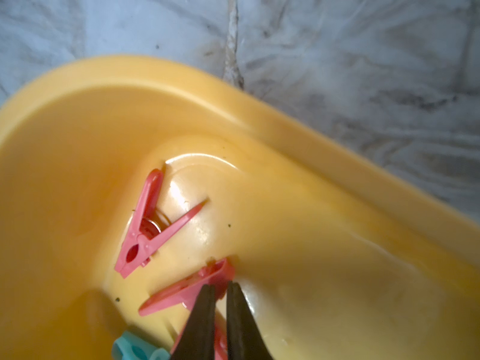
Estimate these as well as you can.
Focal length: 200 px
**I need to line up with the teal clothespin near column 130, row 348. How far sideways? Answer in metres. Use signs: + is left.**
+0.051

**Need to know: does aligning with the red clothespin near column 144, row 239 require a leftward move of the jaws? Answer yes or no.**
Yes

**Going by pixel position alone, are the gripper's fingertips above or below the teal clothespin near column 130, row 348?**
Above

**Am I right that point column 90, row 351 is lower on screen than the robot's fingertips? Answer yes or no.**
Yes

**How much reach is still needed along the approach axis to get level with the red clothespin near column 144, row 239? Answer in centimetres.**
1.5

